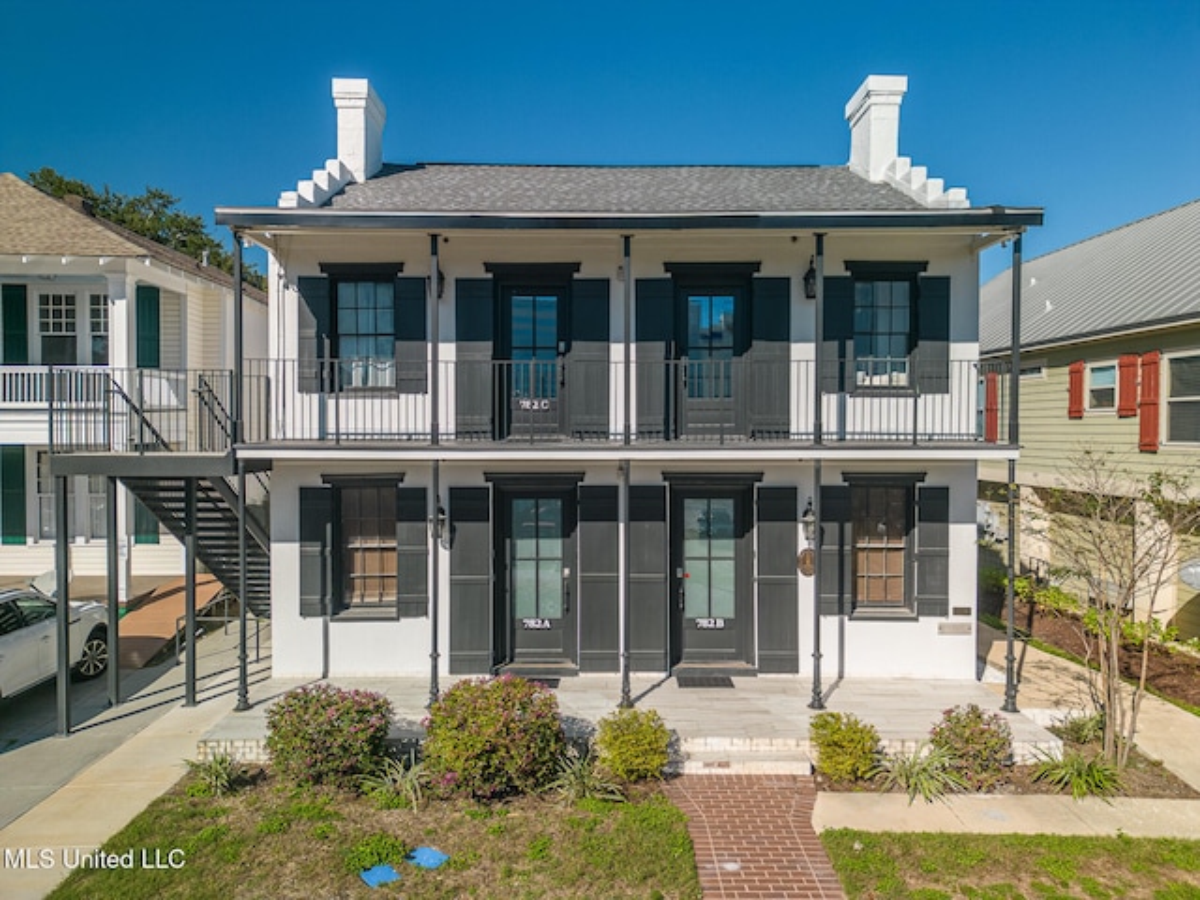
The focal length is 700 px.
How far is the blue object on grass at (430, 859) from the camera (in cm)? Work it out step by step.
Edges: (407, 855), (448, 860)
Actual span ≈ 34.2 cm
Span in the image = √((448 - 407)² + (860 - 855)²) = 41 px
Depth = focal length × actual span / span in the image = 700 × 34.2 / 41 = 583.9 cm
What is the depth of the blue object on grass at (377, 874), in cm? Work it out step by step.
Edges: (361, 880), (396, 870)
Actual span ≈ 28.5 cm
Span in the image = √((396 - 361)² + (880 - 870)²) = 36 px
Depth = focal length × actual span / span in the image = 700 × 28.5 / 36 = 554.2 cm
